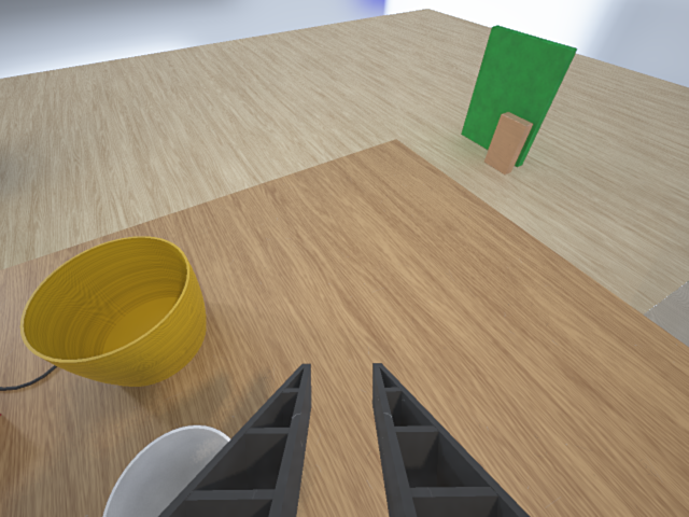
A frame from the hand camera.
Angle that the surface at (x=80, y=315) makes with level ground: 81°
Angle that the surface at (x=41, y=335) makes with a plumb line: 3°
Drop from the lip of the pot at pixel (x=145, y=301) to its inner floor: 0.080 meters
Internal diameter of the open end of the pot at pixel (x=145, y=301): 0.117 meters
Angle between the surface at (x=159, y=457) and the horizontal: 87°
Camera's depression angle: 49°
